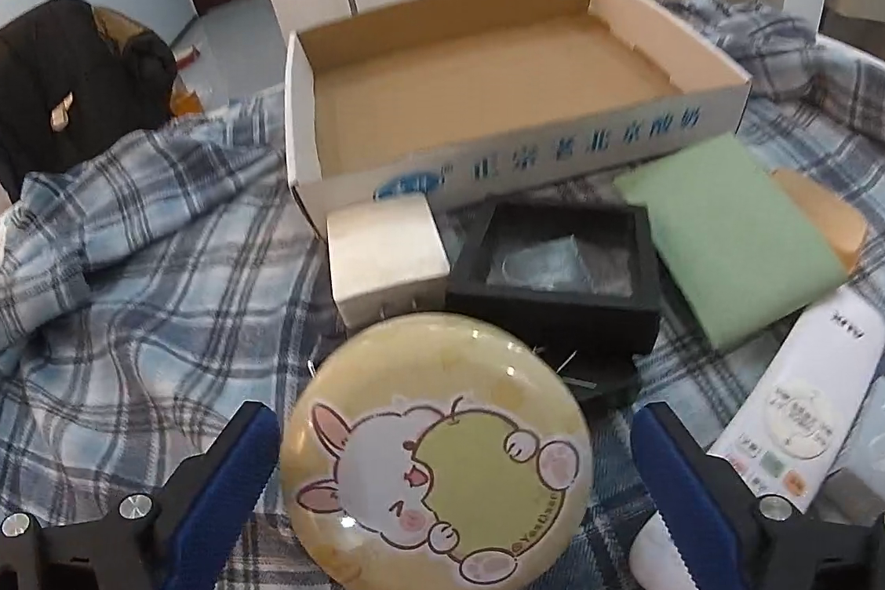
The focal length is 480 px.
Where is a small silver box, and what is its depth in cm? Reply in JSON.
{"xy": [380, 253], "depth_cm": 18.6}
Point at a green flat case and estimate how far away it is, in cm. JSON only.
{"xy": [731, 245], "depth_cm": 16.8}
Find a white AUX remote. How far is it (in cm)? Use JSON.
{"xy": [801, 411], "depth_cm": 12.3}
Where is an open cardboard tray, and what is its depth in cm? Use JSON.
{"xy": [533, 154], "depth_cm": 20.7}
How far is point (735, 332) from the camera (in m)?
0.15
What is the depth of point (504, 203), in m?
0.19
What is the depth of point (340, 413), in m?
0.09
